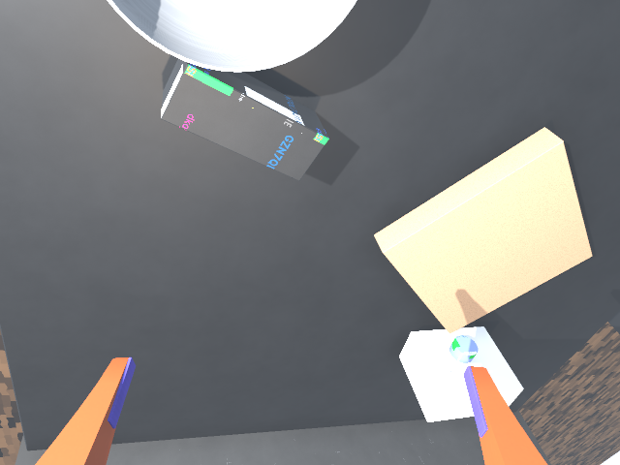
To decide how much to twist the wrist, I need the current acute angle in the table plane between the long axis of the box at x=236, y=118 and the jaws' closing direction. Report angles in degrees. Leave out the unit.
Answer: 32
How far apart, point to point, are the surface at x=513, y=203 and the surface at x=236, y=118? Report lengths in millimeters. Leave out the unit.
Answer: 334
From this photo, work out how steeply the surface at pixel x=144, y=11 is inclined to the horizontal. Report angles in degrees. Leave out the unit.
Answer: 74
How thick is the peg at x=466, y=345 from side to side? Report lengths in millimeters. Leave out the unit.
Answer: 36
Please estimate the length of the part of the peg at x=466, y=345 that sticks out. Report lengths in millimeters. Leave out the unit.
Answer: 19
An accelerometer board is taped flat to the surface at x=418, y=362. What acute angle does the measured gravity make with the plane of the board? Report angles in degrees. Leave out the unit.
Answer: 0
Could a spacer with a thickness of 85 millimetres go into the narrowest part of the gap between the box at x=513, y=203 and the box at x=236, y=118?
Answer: Yes.
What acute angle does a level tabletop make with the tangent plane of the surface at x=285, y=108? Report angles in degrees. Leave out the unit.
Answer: 90
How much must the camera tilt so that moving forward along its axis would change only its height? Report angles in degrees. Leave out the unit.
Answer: 42
